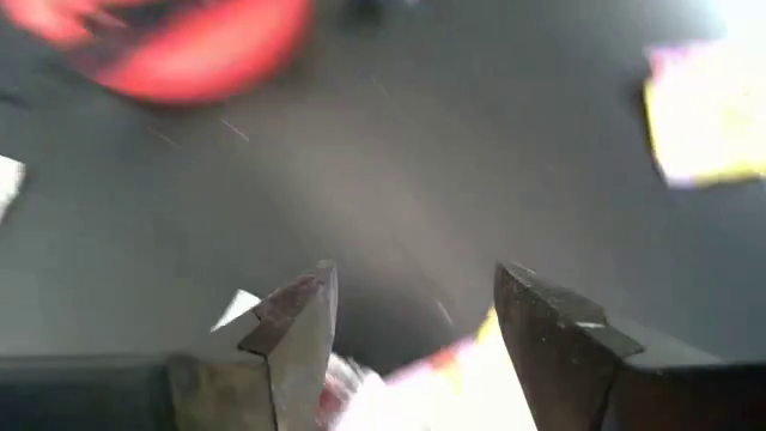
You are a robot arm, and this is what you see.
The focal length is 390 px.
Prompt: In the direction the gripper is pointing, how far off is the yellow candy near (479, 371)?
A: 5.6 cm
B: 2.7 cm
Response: A

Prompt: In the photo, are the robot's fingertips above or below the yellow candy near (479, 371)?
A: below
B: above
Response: B

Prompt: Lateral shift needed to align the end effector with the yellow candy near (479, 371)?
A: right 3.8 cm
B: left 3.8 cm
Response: A

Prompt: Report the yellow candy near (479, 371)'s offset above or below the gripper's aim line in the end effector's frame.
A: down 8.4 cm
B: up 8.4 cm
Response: A

